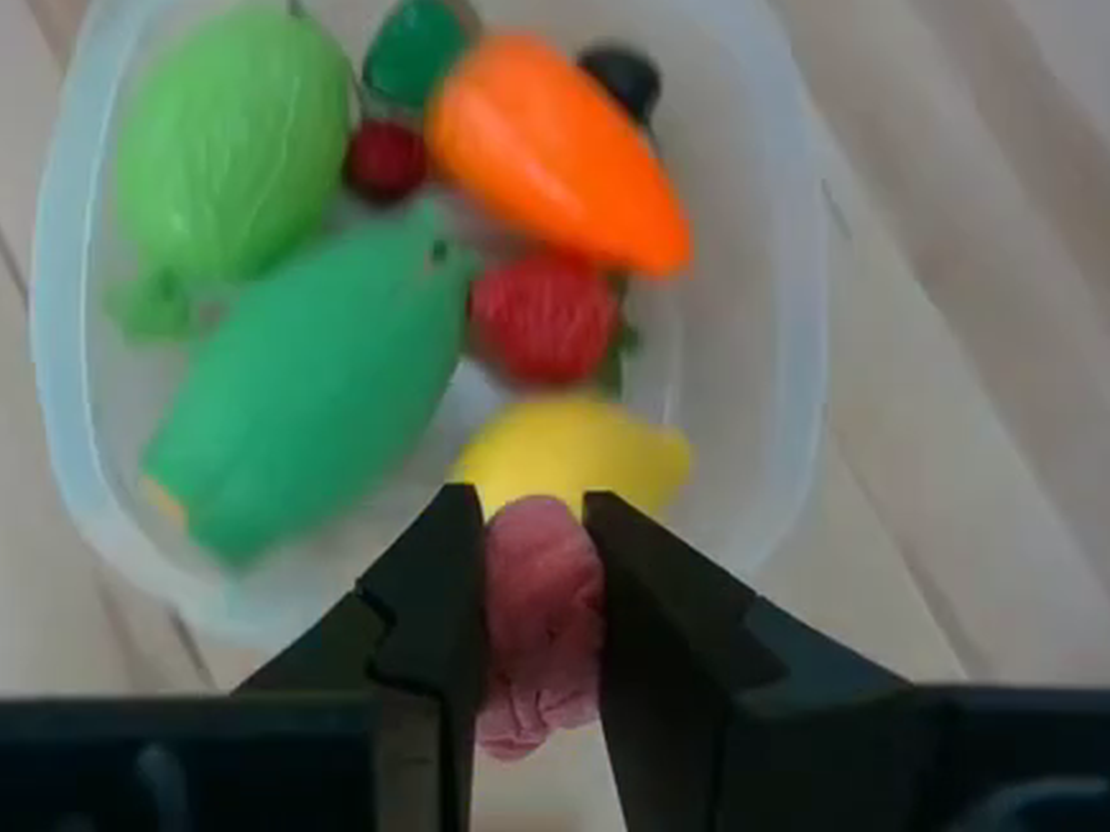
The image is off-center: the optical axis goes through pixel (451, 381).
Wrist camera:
Input: Could you estimate the x, y, z coordinates of the green toy vegetable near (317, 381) relative to the camera? I'd like them in centimeters, and the axes are x right, y down, z forward.
Output: (-3.0, 0.0, 18.6)
